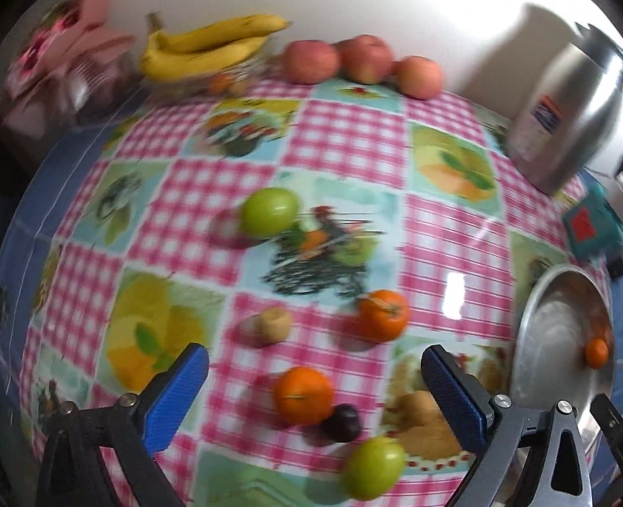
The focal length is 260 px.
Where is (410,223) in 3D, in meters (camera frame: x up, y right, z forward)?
(0.027, 0.088, 0.217)

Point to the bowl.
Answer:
(530, 352)

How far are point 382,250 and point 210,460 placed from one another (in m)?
0.219

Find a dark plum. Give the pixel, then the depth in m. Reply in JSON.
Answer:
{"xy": [342, 422], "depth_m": 0.138}

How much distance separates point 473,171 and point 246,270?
26.6cm

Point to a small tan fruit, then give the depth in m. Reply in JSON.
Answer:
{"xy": [271, 322], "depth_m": 0.163}

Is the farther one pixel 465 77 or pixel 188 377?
pixel 465 77

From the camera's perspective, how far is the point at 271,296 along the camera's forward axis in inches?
7.56

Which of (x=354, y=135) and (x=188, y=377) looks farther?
(x=354, y=135)

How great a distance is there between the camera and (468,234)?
0.214m

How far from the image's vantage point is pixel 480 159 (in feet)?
0.835

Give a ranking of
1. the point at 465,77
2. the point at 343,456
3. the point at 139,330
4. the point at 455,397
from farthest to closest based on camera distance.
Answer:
the point at 465,77 → the point at 139,330 → the point at 343,456 → the point at 455,397

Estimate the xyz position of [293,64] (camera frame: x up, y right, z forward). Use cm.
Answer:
(24.9, -2.4, 27.2)

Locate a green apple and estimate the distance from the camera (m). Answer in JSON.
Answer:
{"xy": [373, 467], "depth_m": 0.113}

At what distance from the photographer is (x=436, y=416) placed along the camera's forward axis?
15.3 centimetres

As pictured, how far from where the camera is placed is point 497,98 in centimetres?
29.0

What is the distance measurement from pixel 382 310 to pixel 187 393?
0.401 feet

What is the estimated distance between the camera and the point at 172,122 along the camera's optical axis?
27.7 centimetres

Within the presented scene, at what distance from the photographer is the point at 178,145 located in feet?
0.844

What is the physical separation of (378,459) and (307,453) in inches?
2.19

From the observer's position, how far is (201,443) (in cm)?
14.3
